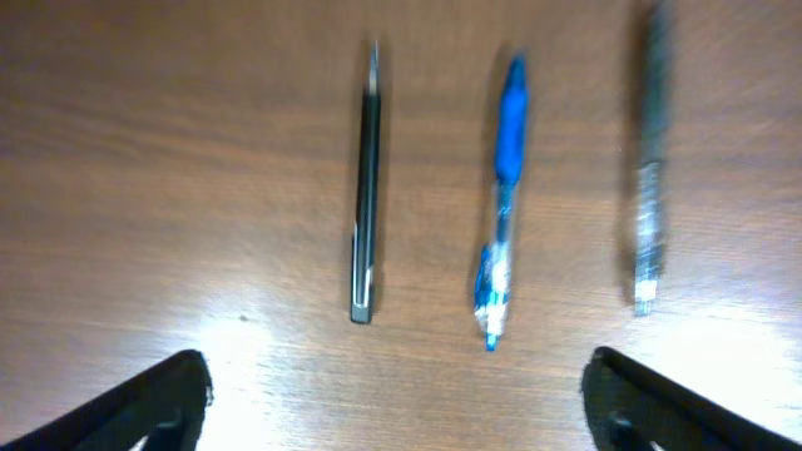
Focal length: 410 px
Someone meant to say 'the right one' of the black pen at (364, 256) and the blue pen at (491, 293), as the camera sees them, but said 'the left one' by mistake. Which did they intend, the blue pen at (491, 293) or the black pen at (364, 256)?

The blue pen

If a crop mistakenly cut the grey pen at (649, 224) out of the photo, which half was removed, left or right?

Right

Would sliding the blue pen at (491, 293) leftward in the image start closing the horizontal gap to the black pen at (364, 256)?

Yes

